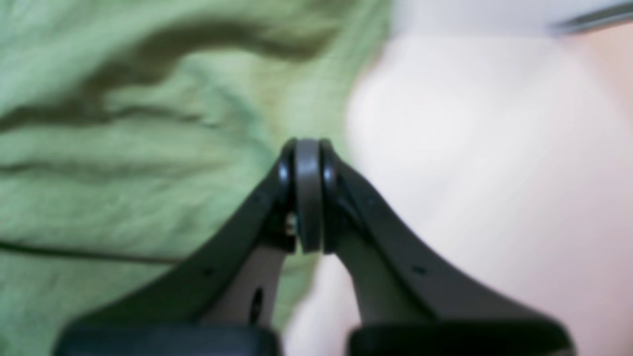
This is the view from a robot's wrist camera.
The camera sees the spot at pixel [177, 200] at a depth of 0.159 m.
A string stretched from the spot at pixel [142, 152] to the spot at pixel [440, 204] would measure 0.216 m.
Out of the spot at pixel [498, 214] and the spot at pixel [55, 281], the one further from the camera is the spot at pixel [498, 214].
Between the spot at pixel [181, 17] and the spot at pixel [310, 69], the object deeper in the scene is the spot at pixel [310, 69].
